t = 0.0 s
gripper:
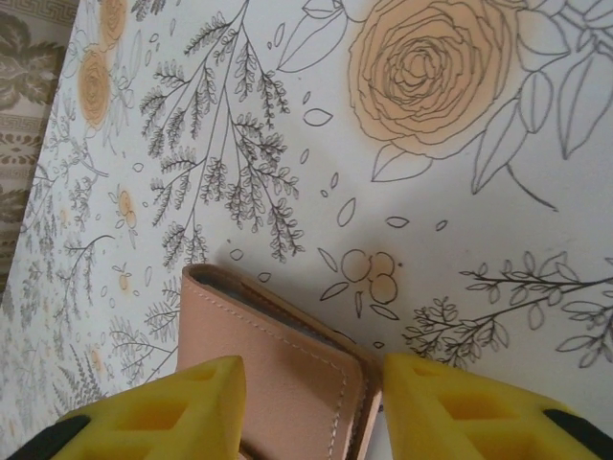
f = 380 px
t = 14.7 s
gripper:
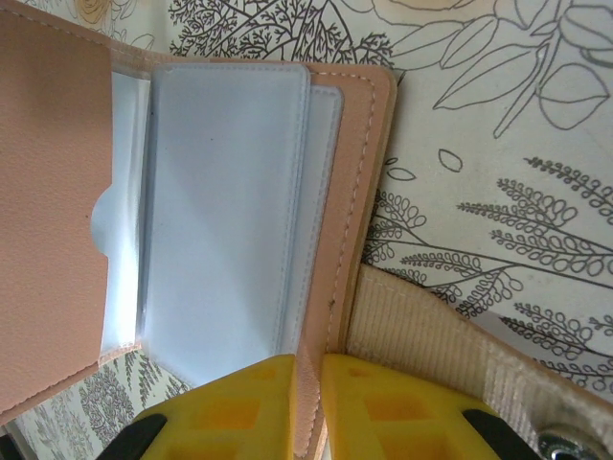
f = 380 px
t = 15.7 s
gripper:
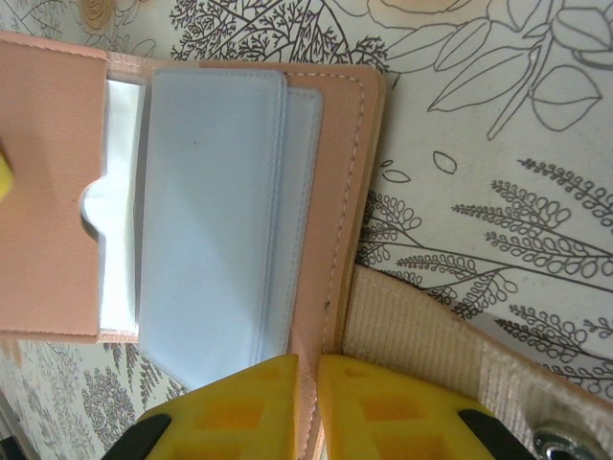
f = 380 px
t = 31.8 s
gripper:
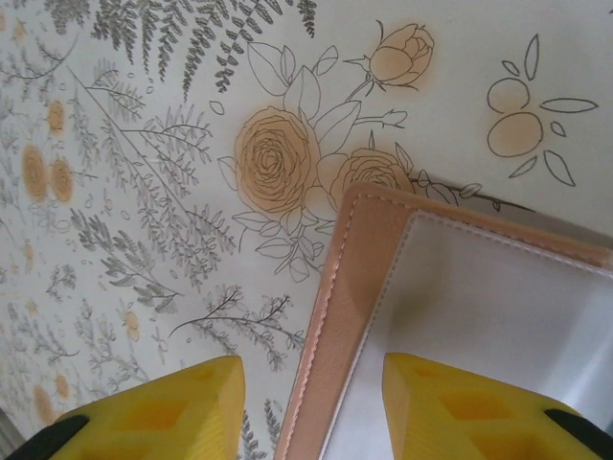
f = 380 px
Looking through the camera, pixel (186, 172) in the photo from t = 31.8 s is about 169 millimeters away.
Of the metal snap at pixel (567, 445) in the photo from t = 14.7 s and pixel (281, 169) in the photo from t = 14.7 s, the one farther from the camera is pixel (281, 169) in the photo from t = 14.7 s.
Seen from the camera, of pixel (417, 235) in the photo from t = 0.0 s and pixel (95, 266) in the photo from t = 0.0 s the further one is pixel (95, 266) in the photo from t = 0.0 s.
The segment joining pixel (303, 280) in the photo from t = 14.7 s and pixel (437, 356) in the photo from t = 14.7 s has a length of 33 millimeters.
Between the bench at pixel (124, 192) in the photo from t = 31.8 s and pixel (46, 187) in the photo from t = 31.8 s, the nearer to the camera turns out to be the bench at pixel (124, 192) in the photo from t = 31.8 s.
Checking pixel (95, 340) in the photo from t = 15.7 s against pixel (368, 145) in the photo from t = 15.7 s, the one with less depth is pixel (368, 145) in the photo from t = 15.7 s.
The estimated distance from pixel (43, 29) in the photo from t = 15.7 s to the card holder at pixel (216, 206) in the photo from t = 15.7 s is 178 millimeters.
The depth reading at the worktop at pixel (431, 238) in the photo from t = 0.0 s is 87 millimeters.
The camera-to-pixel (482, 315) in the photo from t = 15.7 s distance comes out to 70 millimeters.
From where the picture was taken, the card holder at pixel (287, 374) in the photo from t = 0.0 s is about 97 millimeters away.
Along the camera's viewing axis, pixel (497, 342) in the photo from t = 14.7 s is 69 millimeters out.
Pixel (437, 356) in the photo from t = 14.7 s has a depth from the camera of 76 millimeters.
